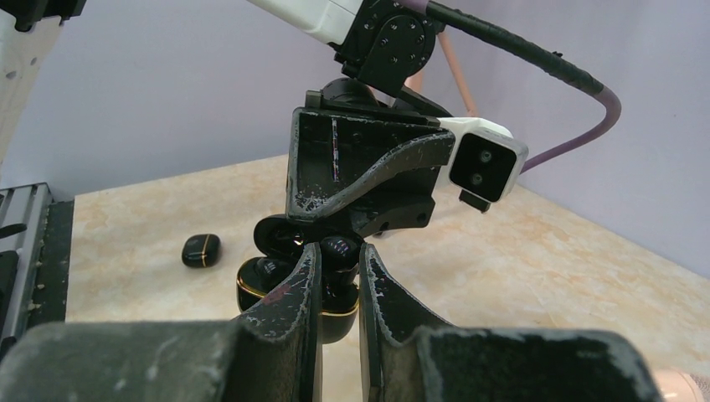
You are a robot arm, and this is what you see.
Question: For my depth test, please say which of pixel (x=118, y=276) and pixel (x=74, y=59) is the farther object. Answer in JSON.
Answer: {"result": "pixel (x=74, y=59)"}

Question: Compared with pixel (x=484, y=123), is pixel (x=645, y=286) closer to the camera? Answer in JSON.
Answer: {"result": false}

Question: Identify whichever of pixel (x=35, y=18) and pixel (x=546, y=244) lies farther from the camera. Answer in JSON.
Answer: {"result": "pixel (x=546, y=244)"}

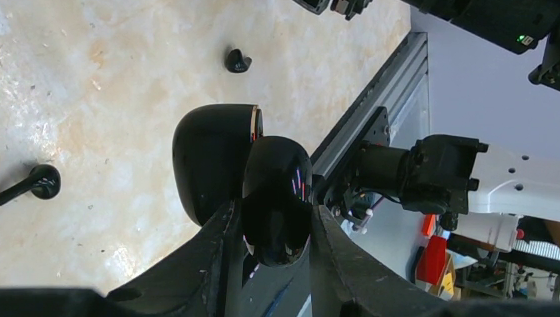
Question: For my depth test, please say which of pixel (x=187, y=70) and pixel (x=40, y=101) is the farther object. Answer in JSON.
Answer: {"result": "pixel (x=187, y=70)"}

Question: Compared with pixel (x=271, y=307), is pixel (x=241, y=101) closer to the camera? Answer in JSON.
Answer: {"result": true}

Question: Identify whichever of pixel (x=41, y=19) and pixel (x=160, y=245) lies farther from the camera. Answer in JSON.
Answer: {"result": "pixel (x=160, y=245)"}

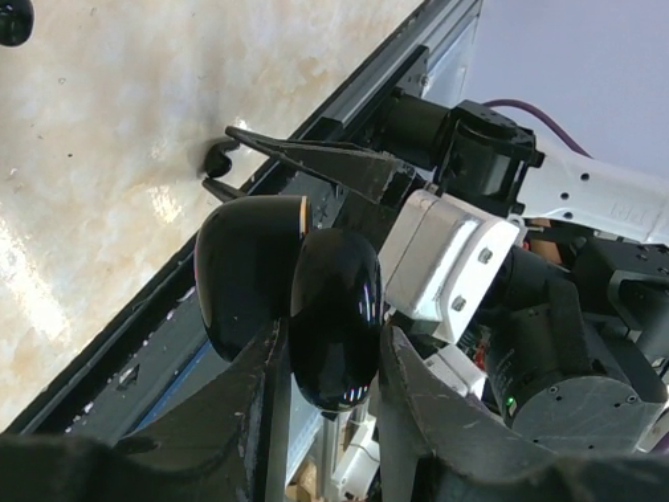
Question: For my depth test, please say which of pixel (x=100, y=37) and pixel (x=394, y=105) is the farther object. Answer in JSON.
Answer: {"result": "pixel (x=394, y=105)"}

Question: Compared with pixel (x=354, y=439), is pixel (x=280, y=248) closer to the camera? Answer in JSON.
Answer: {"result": true}

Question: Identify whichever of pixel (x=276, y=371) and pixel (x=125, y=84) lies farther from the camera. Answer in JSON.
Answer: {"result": "pixel (x=125, y=84)"}

